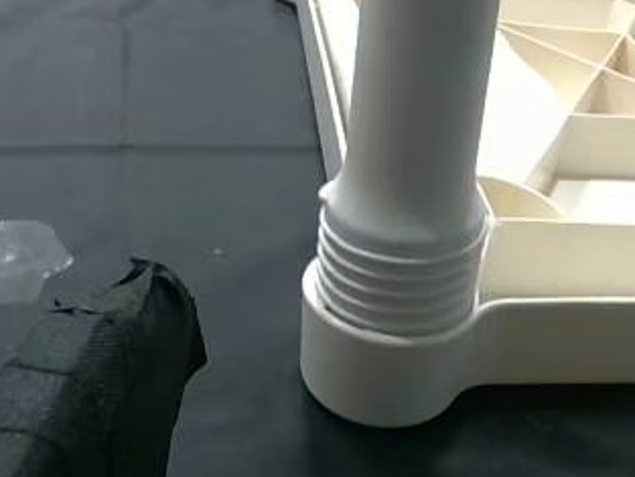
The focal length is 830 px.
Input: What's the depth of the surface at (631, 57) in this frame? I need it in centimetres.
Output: ~57.8 centimetres
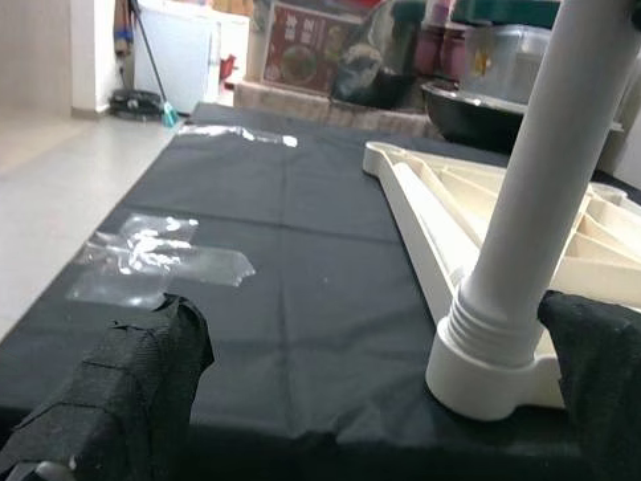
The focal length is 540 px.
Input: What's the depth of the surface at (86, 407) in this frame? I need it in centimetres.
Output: ~6.7 centimetres
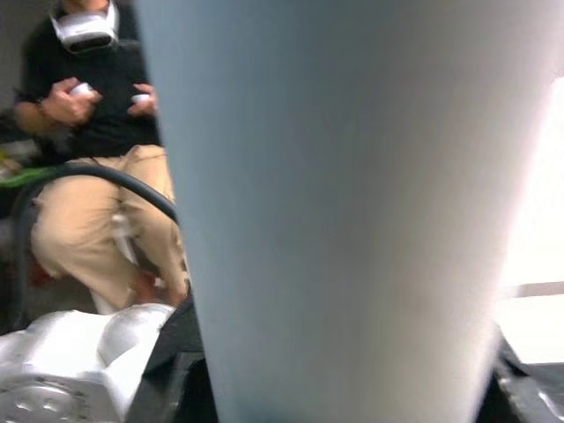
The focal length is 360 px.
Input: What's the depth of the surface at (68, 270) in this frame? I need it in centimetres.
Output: ~105.3 centimetres
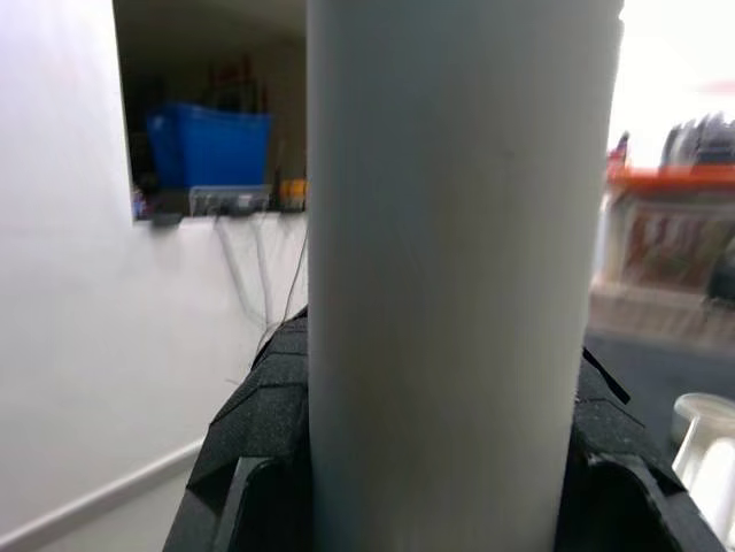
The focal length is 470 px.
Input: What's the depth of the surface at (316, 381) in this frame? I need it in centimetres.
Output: ~6.1 centimetres
